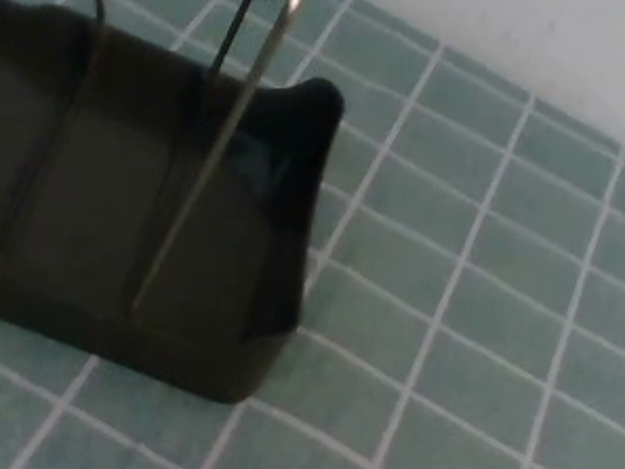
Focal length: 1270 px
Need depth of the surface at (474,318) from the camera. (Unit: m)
That's 0.484 m.
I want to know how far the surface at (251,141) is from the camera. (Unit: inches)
Roughly 19.6 in from the viewpoint.
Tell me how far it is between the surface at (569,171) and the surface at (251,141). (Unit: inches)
Roughly 6.2 in.
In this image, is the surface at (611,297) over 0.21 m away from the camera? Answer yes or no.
yes
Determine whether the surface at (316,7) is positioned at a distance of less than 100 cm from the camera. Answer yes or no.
yes
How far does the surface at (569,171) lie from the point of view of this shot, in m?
About 0.575 m.
